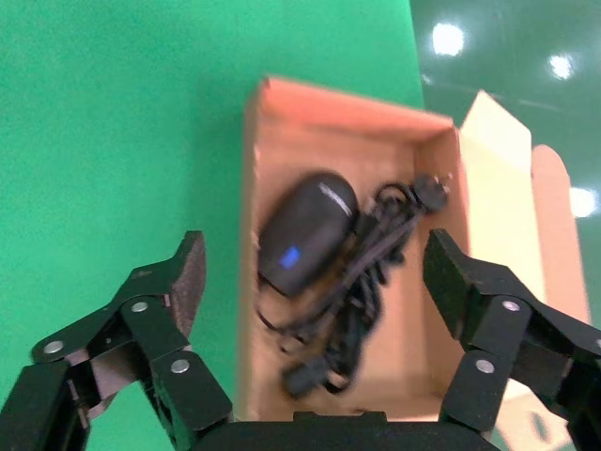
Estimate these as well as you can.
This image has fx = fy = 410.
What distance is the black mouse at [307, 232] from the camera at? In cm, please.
From the viewpoint of this photo, the black mouse at [307, 232] is 30.4 cm away.

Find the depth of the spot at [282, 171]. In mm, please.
In this image, the depth of the spot at [282, 171] is roughly 337 mm.

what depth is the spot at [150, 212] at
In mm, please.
Seen from the camera, the spot at [150, 212] lies at a depth of 293 mm.

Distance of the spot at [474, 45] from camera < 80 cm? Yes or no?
Yes

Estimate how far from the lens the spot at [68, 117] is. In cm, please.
From where the picture was taken, the spot at [68, 117] is about 28.3 cm away.

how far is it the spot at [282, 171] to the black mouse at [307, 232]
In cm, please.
The straight-line distance between the spot at [282, 171] and the black mouse at [307, 232] is 6.3 cm.

